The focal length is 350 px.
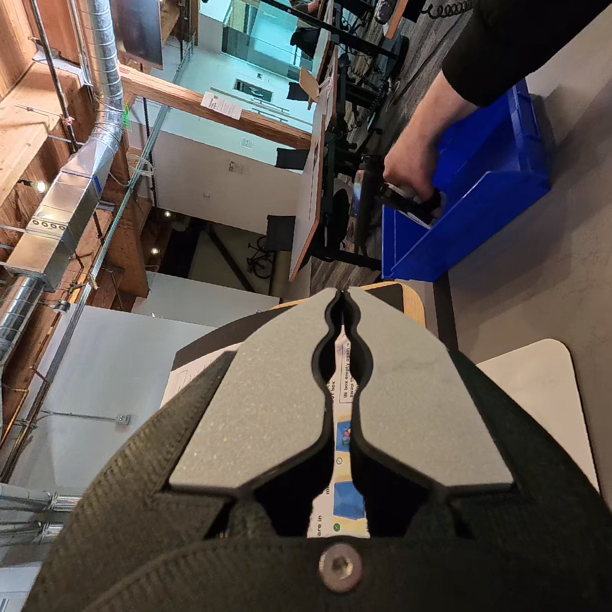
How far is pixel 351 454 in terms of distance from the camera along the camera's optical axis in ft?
0.24

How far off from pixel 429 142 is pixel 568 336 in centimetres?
31.3

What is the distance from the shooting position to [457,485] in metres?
0.06

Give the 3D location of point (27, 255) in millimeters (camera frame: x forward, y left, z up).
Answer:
(3177, 2197, 408)

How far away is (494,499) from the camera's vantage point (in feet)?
0.19

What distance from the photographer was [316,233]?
2770 millimetres

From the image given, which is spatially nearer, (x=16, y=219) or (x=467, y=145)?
(x=467, y=145)

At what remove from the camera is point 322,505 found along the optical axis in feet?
1.09

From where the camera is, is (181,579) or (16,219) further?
(16,219)

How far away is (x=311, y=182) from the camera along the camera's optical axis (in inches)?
110.15

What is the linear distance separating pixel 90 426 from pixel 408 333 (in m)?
4.89

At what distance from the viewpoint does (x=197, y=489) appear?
0.210ft

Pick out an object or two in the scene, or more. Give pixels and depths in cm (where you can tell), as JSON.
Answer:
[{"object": "printed sheet", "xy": [345, 437]}, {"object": "blue box", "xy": [489, 190], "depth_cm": 41.8}, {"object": "white board", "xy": [553, 392], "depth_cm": 35.5}]

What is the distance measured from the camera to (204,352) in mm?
551

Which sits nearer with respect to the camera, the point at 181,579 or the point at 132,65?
the point at 181,579

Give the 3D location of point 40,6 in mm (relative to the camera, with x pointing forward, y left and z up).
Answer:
(3664, 2359, 2729)

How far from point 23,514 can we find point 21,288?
2.05 meters
